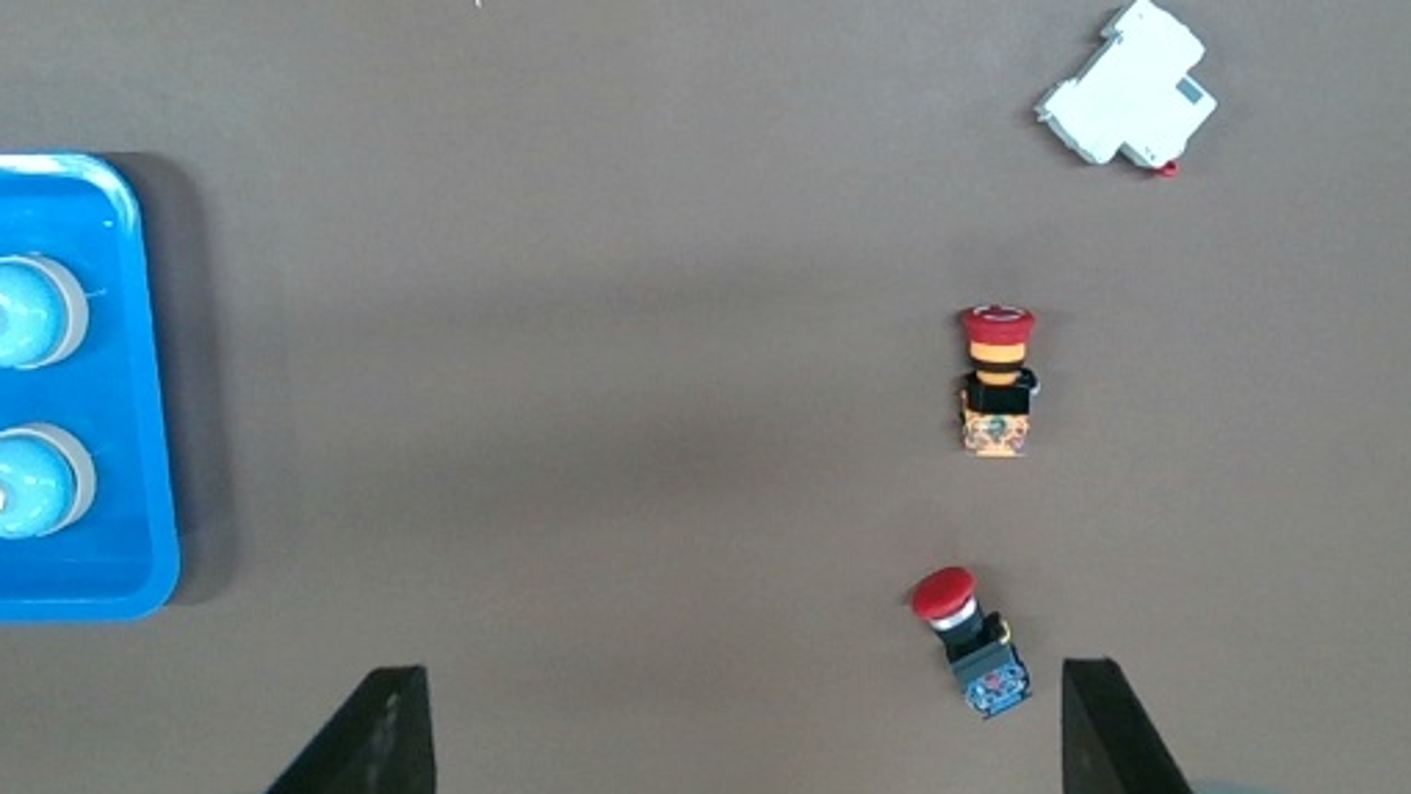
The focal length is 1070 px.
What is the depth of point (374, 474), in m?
0.615
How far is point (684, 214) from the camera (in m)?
0.588
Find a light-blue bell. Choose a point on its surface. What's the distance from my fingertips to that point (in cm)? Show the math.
Where the fingertips would meet: at (746, 682), depth ≈ 16.4 cm
Light-blue bell: at (15, 314), depth ≈ 56.7 cm
Ahead = object depth - fingertip depth = 56.7 - 16.4 = 40.3 cm
Right of the fingertips ≈ -41.8 cm
Down from the fingertips ≈ -4.8 cm
Distance = √(ahead² + right² + down²) = √(40.3² + (-41.8)² + (-4.8)²) = 58.3 cm
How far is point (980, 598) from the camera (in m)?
0.614
